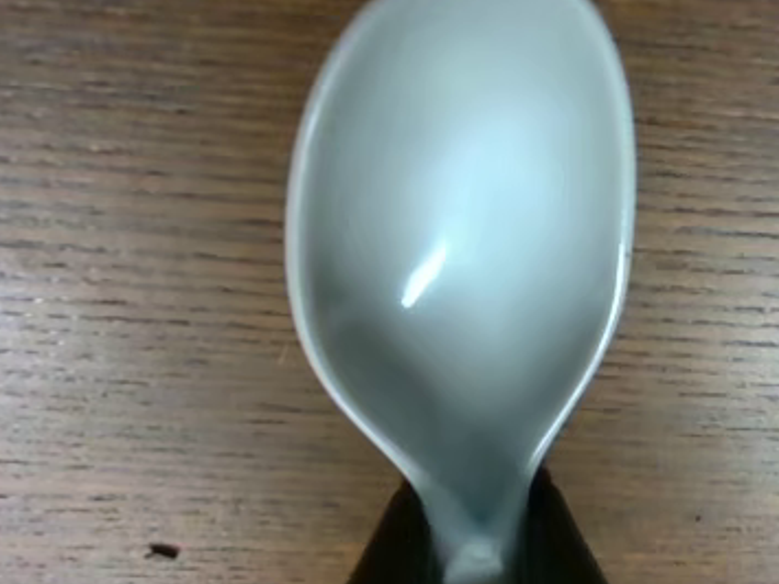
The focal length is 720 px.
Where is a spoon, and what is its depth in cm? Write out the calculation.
Position in the image: (464, 194)
Edge pixels: (292, 308), (619, 308)
Apparent span = 619 - 292 = 327 px
True span ≈ 3.5 cm
Distance = focal length × true span / apparent span = 720 × 3.5 / 327 = 7.7 cm
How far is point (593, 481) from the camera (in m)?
0.095
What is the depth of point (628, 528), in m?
0.100
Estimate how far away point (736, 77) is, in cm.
6.9
